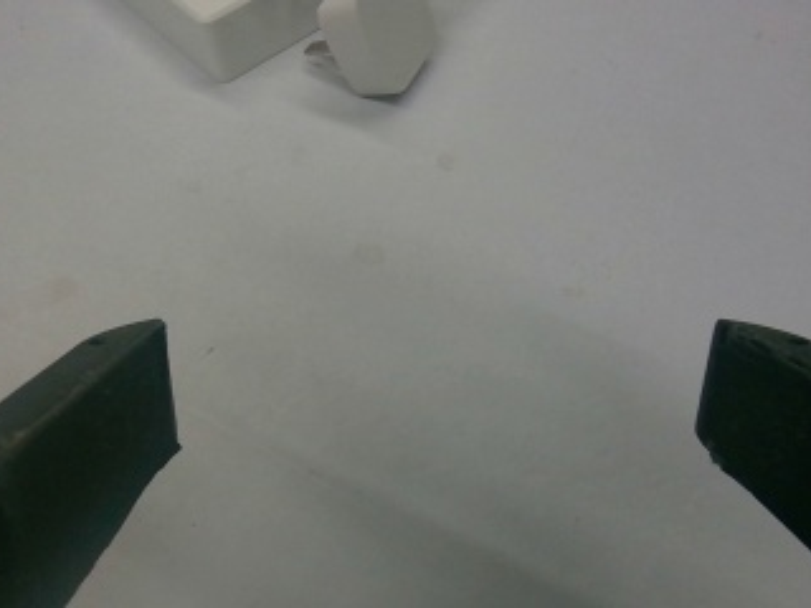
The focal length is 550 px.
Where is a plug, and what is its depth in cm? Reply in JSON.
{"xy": [378, 41], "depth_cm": 17.4}
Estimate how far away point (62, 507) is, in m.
0.07
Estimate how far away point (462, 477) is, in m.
0.13
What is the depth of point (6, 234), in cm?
16.7
